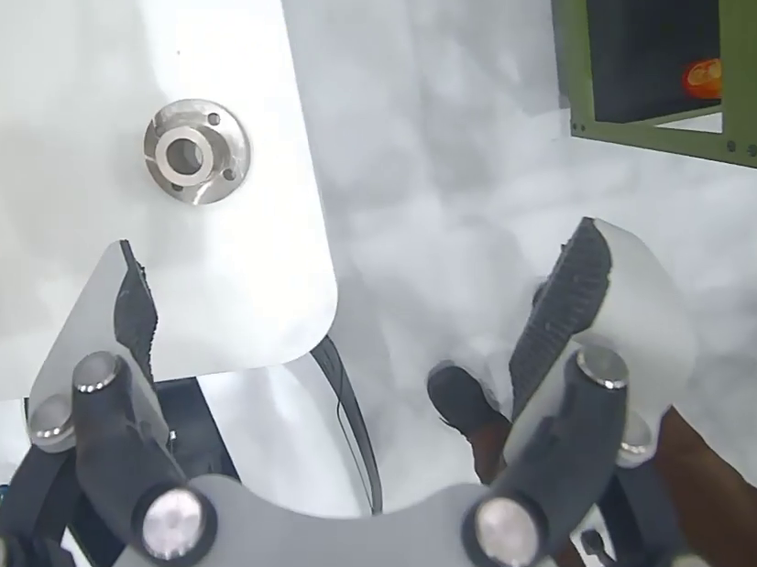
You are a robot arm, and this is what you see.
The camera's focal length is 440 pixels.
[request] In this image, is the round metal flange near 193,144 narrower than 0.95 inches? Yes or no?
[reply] no
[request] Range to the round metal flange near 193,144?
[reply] 23 centimetres
